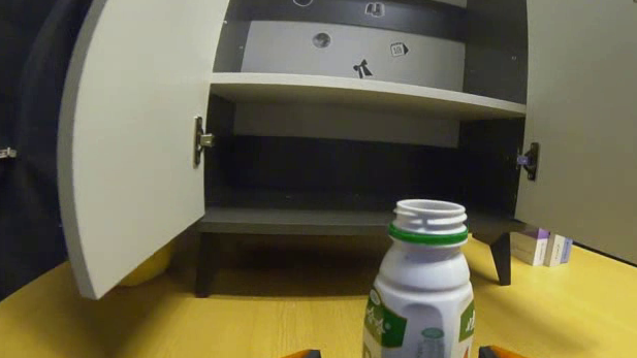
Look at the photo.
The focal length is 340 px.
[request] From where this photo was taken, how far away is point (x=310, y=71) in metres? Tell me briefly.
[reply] It's roughly 0.685m from the lens.
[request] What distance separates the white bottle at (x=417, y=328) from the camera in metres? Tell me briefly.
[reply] The camera is 0.140m from the white bottle at (x=417, y=328).
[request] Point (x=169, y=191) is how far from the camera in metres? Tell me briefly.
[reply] Looks like 0.308m.
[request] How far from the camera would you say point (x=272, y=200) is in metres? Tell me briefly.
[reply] Looks like 0.556m.
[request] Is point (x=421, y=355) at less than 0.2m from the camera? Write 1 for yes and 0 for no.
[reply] 1
